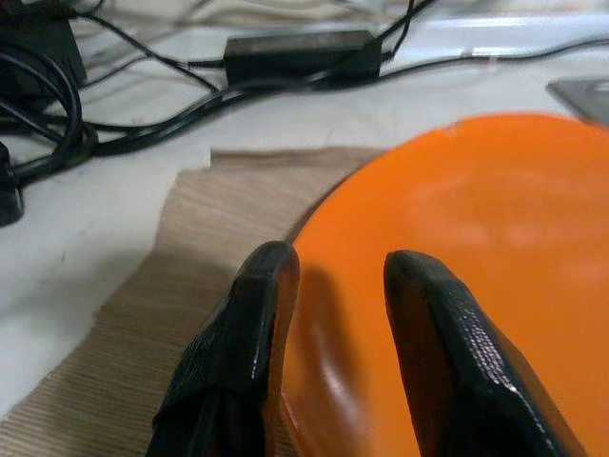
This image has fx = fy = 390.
Looking through the camera, pixel (39, 347) is about 6.1 in away.
Of pixel (468, 16) and pixel (64, 422), the one sitting further away is pixel (468, 16).
Between pixel (171, 263) and pixel (205, 14), the one that comes first in depth is pixel (171, 263).
In camera coordinates, pixel (199, 244) has a depth of 7.5 in.
The distance from pixel (64, 422) to pixel (199, 244) is 3.5 in.
